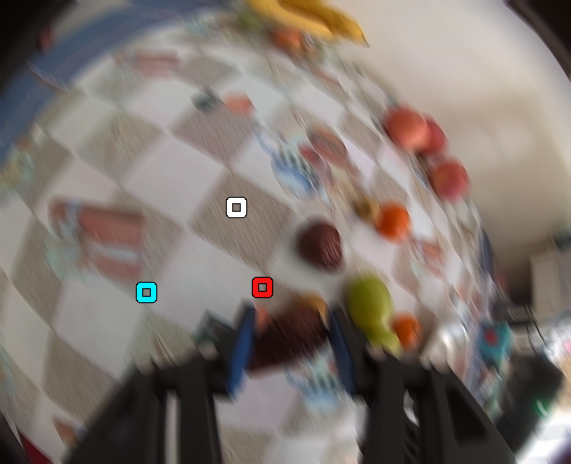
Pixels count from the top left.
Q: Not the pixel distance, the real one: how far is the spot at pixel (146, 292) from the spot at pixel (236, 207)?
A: About 89 mm, straight-line.
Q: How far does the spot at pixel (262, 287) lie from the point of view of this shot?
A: I'd say 157 mm.
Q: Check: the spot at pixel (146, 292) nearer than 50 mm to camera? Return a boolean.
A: False
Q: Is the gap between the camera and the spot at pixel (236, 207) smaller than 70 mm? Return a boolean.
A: False
